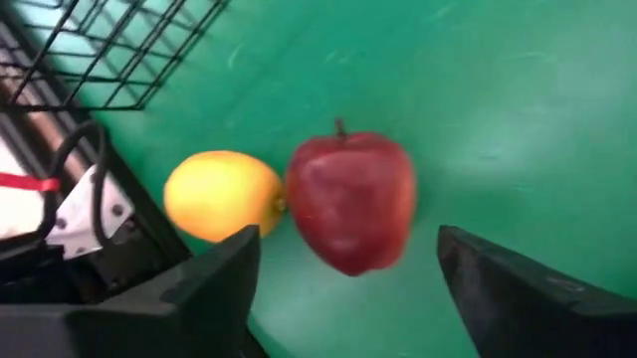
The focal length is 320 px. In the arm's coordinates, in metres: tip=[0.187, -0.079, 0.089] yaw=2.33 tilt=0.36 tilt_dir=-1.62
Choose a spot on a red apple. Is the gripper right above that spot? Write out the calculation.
Red apple: pixel (350, 199)
Going straight down, the gripper lands at: (366, 216)
Gap right in the image ≈ -0.007 m
Gap up in the image ≈ 0.007 m
Image right, in the arm's axes = (cos(yaw), sin(yaw)) = (cos(2.33), sin(2.33)) = (-0.688, 0.725)
Image up, in the arm's axes = (-sin(yaw), cos(yaw)) = (-0.725, -0.688)
Move = gap right × image right + gap up × image up = -0.007 × (-0.688, 0.725) + 0.007 × (-0.725, -0.688) = (0.000, -0.010) m
New position = tip + move = (0.187, -0.079) + (0.000, -0.010) = (0.187, -0.089) m
Length of the move = √(0.000² + (-0.010)²) = 0.010 m
Lined up (within 0.02 m)? 0.010 < 0.02, so yes
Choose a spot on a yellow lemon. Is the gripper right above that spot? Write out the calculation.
Yellow lemon: pixel (221, 195)
Going straight down, the gripper lands at: (366, 216)
Gap right in the image ≈ -0.081 m
Gap up in the image ≈ 0.006 m
Image right, in the arm's axes = (cos(yaw), sin(yaw)) = (cos(2.33), sin(2.33)) = (-0.688, 0.725)
Image up, in the arm's axes = (-sin(yaw), cos(yaw)) = (-0.725, -0.688)
Move = gap right × image right + gap up × image up = -0.081 × (-0.688, 0.725) + 0.006 × (-0.725, -0.688) = (0.051, -0.063) m
New position = tip + move = (0.187, -0.079) + (0.051, -0.063) = (0.238, -0.142) m
Length of the move = √(0.051² + (-0.063)²) = 0.081 m
Lined up (within 0.02 m)? 0.081 ≥ 0.02, so no
